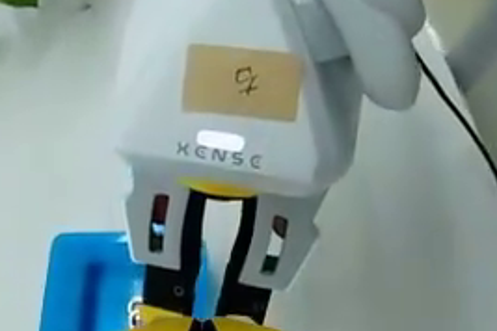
If the blue container @ (x=94, y=279) gets towed away from the middle of the image, which side goes first, right or left?
[1] left
[2] right
Answer: 1
Which way should the gripper drift, right or left, to steer clear of the blue container @ (x=94, y=279)?
[1] right
[2] left
Answer: 1
